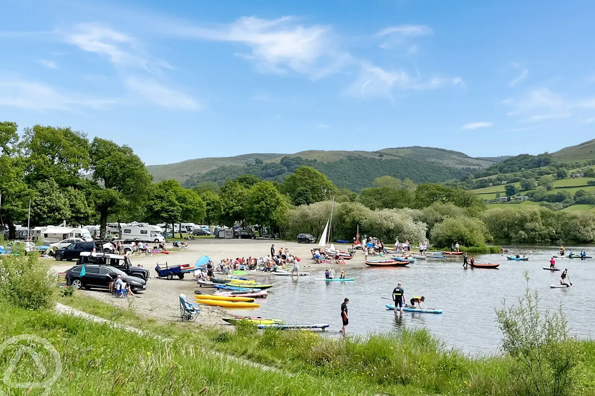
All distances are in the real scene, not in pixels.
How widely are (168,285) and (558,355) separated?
29381 millimetres

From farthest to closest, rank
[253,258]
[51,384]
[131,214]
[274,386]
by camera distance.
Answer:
[131,214], [253,258], [274,386], [51,384]

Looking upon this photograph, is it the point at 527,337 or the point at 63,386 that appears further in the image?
the point at 527,337

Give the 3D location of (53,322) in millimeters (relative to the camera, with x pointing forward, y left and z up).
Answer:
(12547, 6480, -3318)

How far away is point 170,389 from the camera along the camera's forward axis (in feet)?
18.6

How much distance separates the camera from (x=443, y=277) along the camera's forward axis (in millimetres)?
45870

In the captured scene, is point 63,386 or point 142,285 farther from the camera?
point 142,285

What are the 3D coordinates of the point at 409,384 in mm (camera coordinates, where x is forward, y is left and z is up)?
(11877, -2805, -4677)

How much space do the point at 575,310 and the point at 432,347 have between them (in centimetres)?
1893

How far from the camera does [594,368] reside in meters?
13.2

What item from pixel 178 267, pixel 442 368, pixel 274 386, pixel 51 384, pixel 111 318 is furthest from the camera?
pixel 178 267

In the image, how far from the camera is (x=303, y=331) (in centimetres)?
1650

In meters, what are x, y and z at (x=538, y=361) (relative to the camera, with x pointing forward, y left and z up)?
(10.28, -5.23, -3.56)

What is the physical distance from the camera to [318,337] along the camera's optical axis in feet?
50.3

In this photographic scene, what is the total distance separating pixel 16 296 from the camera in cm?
1704

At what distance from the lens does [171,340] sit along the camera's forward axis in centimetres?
1340

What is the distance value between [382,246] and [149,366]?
6397 cm

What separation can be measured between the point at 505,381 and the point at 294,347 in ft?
19.0

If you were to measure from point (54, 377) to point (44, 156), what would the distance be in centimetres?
6101

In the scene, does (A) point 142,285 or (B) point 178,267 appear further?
(B) point 178,267

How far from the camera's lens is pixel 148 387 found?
5483 millimetres

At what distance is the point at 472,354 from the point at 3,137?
178 ft

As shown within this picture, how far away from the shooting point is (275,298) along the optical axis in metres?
32.3
